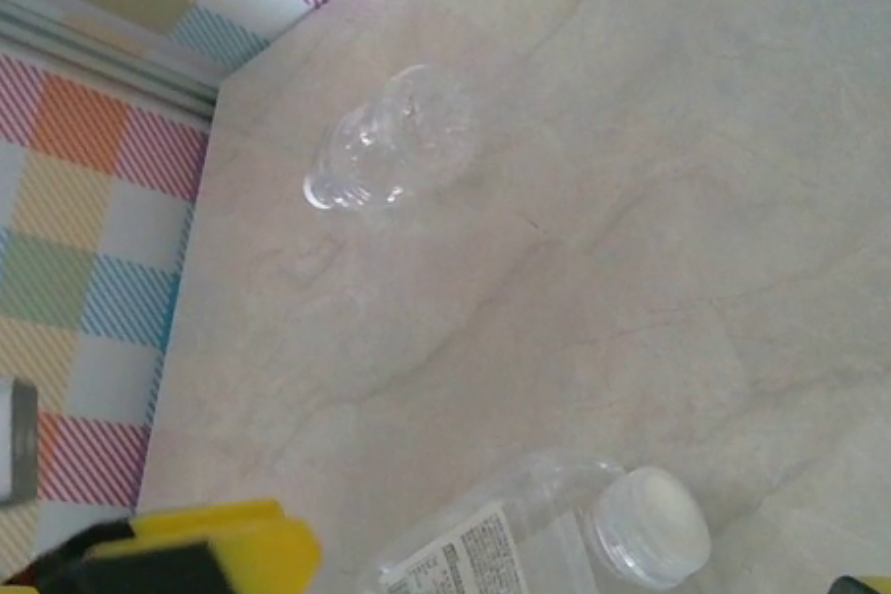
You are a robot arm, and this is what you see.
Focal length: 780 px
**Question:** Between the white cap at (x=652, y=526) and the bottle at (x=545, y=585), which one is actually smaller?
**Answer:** the white cap

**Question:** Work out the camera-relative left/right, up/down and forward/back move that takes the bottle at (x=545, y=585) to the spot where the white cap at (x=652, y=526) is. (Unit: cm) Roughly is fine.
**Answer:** 3 centimetres right, 3 centimetres up and 2 centimetres back

